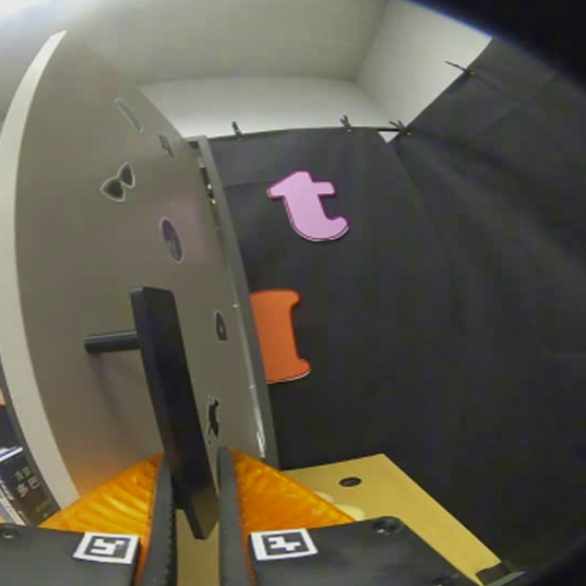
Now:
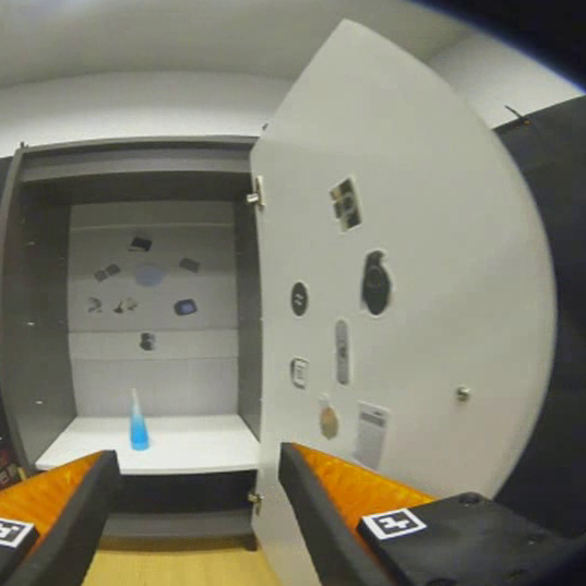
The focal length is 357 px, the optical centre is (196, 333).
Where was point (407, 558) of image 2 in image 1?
on the gripper
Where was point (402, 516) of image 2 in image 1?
on the gripper
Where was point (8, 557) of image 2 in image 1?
on the gripper
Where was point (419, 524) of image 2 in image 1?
on the gripper
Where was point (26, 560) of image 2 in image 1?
on the gripper
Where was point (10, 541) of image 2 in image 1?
on the gripper
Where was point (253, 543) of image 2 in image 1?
hidden
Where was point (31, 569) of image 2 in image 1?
on the gripper
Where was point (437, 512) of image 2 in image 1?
on the gripper
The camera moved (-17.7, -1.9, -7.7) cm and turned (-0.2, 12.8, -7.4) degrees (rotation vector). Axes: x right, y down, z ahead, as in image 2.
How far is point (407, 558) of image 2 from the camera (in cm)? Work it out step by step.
In image 1: it moves with the camera, so can't triangulate
Estimated depth ~ 5.6 cm
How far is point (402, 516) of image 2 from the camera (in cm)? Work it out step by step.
In image 1: it moves with the camera, so can't triangulate
Estimated depth ~ 7.5 cm
